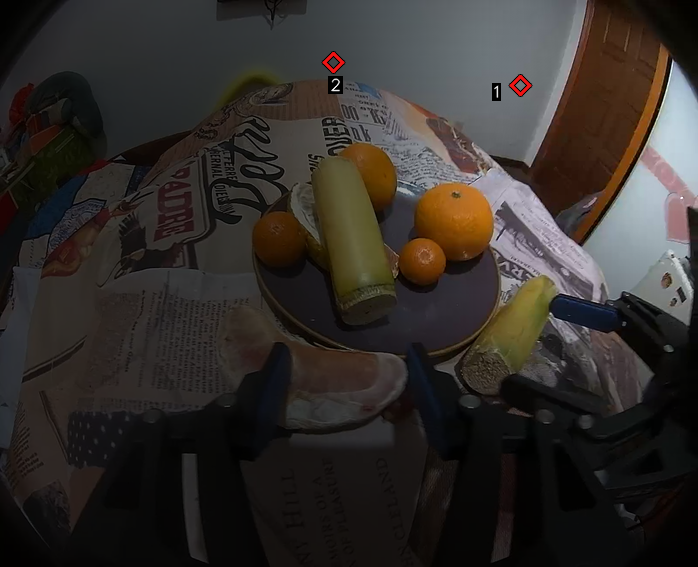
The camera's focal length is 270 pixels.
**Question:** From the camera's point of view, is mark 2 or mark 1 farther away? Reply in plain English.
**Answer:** Farther: mark 1

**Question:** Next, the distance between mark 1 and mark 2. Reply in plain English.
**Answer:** roughly 132.8 centimetres

